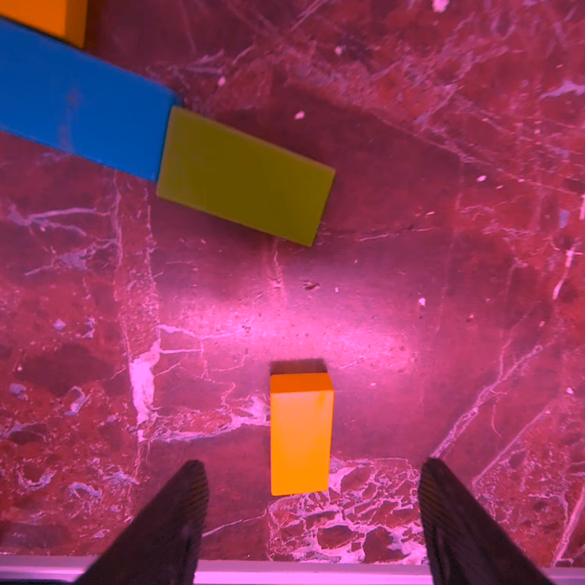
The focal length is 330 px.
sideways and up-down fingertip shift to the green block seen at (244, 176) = Left: 25 millimeters / up: 69 millimeters.
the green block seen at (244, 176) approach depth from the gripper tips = 63 millimeters.
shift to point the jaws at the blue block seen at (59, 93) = Left: 82 millimeters / up: 94 millimeters.
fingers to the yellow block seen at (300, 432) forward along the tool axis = 52 millimeters.
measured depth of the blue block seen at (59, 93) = 106 millimeters.
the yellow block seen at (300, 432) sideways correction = Left: 6 millimeters.
